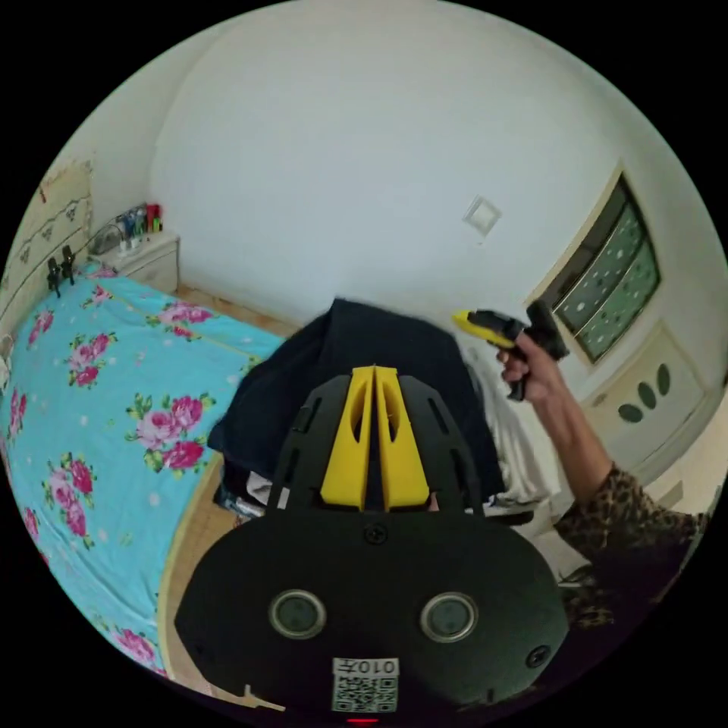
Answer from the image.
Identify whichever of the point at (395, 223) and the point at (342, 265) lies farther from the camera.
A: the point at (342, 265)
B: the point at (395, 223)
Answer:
A
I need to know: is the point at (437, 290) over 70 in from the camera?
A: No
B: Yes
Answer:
A
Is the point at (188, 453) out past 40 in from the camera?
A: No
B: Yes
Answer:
A
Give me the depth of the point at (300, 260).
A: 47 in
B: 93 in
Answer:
A
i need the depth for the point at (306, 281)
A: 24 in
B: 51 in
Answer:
B
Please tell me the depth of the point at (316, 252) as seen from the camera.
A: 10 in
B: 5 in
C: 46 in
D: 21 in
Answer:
C
